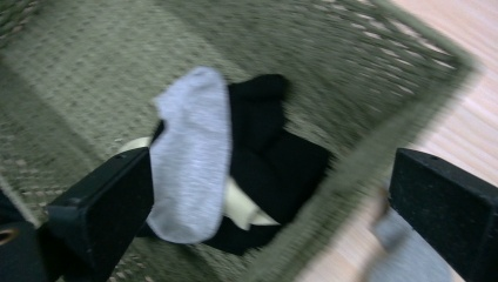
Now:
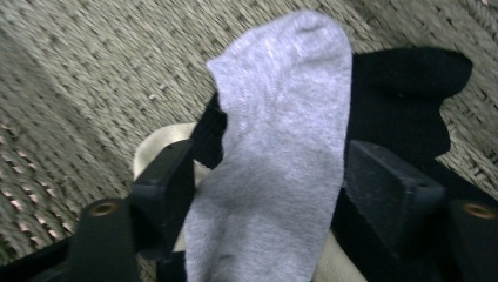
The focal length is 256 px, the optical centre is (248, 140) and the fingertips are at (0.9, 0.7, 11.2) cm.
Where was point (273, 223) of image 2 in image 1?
[193, 175]
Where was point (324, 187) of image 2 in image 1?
[220, 150]
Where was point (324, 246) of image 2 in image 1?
[226, 186]
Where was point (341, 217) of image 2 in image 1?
[235, 168]
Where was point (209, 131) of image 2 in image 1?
[159, 135]
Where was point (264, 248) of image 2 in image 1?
[191, 191]
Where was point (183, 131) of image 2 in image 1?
[147, 140]
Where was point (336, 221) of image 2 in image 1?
[233, 170]
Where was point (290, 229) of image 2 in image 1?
[204, 177]
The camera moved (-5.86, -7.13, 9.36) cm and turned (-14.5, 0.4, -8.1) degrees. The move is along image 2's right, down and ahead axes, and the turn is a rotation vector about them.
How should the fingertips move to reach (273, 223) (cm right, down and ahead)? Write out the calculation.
Match in image 1: (193, 175)
Lens distortion: small
Corrected for the turn = (193, 175) rotated by (14.5, -0.4, 8.1) degrees = (191, 102)
Parallax in y = 102 - 223 = -121 px
Pixels from centre = 102 - 140 = -38 px
Depth = (focal length * move down - pixels from centre * move ahead) / parallax = (256 * (-7.13) - (-38) * 9.36) / (-121) = (-1825.28 - (-355.68)) / (-121) = -1469.6 / (-121) = 12.1 cm
Right of the camera = (x - centre x) * depth / focal length = (273 - 248) * 12.1 / 256 = 1.2 cm
Down from the camera = (y - centre y) * depth / focal length = (223 - 140) * 12.1 / 256 = 3.9 cm
Offset = (right, down, depth) - fingertips = (1.2, 3.9, 12.1) - (0.9, 0.7, 11.2) = (0.3, 3.2, 0.9) cm
Between the fingers? no
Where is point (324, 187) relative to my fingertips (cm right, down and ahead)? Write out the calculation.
Match in image 1: (220, 150)
Lens distortion: small
Corrected for the turn = (220, 150) rotated by (14.5, -0.4, 8.1) degrees = (221, 80)
Parallax in y = 80 - 187 = -107 px
Pixels from centre = 80 - 140 = -60 px
Depth = (focal length * move down - pixels from centre * move ahead) / parallax = (256 * (-7.13) - (-60) * 9.36) / (-107) = (-1825.28 - (-561.6)) / (-107) = -1263.68 / (-107) = 11.8 cm
Right of the camera = (x - centre x) * depth / focal length = (324 - 248) * 11.8 / 256 = 3.5 cm
Down from the camera = (y - centre y) * depth / focal length = (187 - 140) * 11.8 / 256 = 2.2 cm
Offset = (right, down, depth) - fingertips = (3.5, 2.2, 11.8) - (0.9, 0.7, 11.2) = (2.6, 1.5, 0.6) cm
Between the fingers? maybe
